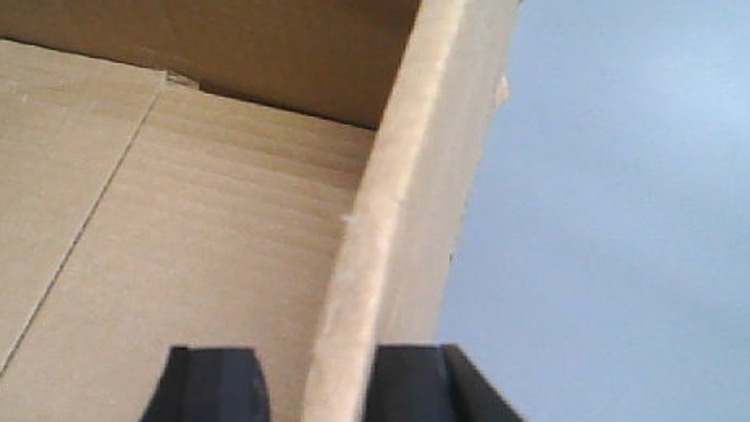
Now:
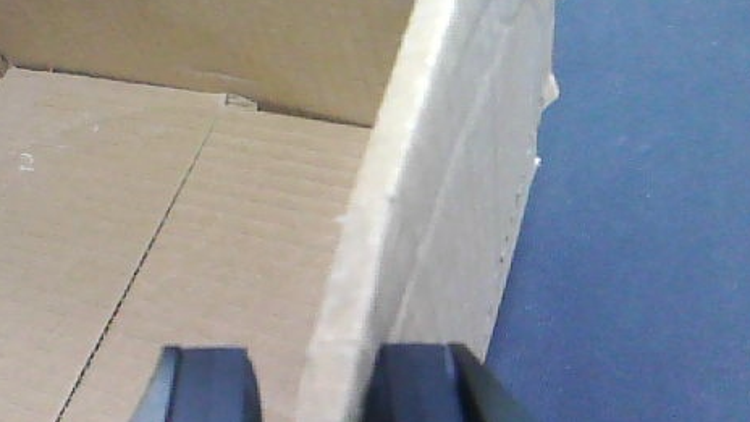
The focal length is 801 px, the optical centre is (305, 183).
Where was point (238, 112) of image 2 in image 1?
[178, 91]
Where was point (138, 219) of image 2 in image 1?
[74, 203]
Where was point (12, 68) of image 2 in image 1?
out of view
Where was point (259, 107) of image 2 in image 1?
[200, 87]
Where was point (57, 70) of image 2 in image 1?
out of view
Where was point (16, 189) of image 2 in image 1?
out of view
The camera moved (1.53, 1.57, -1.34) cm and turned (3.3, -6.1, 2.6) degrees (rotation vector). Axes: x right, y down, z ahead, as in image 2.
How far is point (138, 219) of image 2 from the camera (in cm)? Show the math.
Same point in image 1: (74, 203)
Lens distortion: small
Without the rotation = (74, 203) rotated by (-3.3, 6.1, -2.6) degrees = (165, 257)
Disparity in y = 257 - 219 = 38 px
Pixels from centre = 257 - 183 = 74 px
Depth = (focal length * move down - pixels from centre * move ahead) / disparity = (801 * 1.57 - 74 * (-1.34)) / 38 = (1257.57 - (-99.16)) / 38 = 1356.73 / 38 = 35.7 cm
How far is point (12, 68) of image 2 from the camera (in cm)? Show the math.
Same point in image 1: out of view, so can't triangulate
Estimated depth: about 44.1 cm
